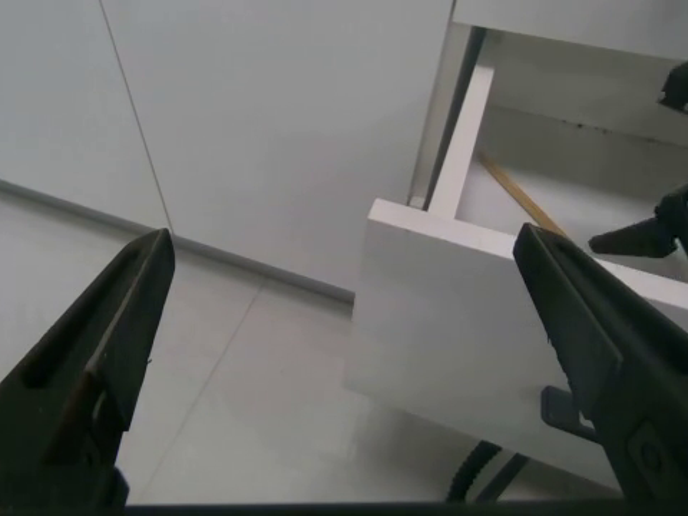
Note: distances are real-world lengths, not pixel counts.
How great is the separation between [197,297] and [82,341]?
770 millimetres

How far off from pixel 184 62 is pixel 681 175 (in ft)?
1.928

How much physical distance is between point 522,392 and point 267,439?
0.460m

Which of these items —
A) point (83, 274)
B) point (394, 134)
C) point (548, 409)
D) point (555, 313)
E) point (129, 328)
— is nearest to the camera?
point (129, 328)

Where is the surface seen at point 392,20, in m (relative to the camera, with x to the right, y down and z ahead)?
(0.041, -0.207, 0.410)

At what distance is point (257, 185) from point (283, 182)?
4.1 cm

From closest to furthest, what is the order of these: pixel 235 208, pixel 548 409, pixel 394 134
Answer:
pixel 548 409, pixel 394 134, pixel 235 208

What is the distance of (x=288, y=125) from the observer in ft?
1.700

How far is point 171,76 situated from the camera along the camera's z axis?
52.2cm

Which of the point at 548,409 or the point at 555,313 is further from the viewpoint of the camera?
the point at 548,409

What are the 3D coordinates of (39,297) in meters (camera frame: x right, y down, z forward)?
(-0.544, 0.070, 0.782)

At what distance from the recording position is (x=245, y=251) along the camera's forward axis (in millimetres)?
724

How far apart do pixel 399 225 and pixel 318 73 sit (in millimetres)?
268

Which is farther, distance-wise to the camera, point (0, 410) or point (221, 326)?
point (221, 326)

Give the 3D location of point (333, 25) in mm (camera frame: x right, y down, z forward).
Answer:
(-11, -214, 428)

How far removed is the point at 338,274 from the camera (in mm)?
687

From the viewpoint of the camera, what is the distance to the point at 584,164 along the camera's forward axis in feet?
1.868

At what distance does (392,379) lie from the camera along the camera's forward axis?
0.383 metres

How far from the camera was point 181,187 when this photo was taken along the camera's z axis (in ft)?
2.131

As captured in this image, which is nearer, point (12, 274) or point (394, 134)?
point (394, 134)

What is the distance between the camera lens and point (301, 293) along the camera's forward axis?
33.30 inches

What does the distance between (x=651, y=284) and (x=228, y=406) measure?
0.617m

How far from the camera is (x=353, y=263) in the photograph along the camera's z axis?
0.663m
